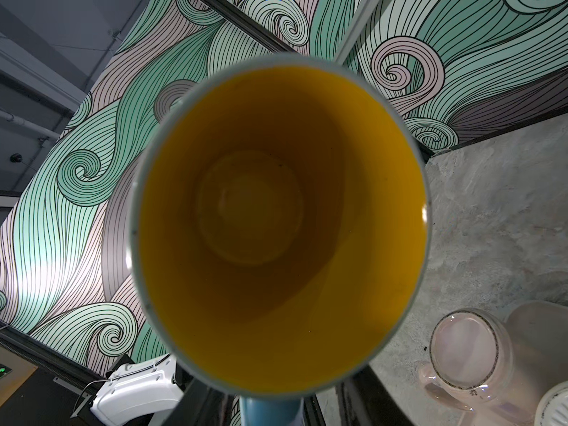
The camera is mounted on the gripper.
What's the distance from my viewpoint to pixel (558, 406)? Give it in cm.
18.7 cm

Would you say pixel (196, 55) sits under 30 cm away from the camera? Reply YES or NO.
NO

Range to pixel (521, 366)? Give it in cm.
21.1 cm

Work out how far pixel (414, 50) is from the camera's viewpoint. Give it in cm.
51.9 cm

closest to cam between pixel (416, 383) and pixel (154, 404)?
Pixel (154, 404)

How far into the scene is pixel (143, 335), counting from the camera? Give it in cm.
68.8 cm

